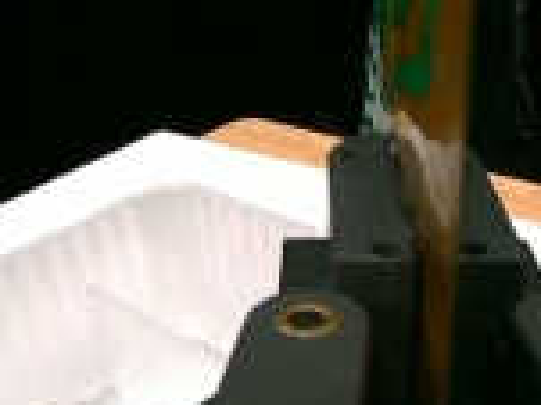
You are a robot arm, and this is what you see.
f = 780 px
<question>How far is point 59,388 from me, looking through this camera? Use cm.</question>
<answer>39.1 centimetres</answer>
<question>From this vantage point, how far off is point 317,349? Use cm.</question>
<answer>6.9 centimetres</answer>
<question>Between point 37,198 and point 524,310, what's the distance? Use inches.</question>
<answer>24.0 inches</answer>
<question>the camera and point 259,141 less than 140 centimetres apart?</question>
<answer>Yep</answer>
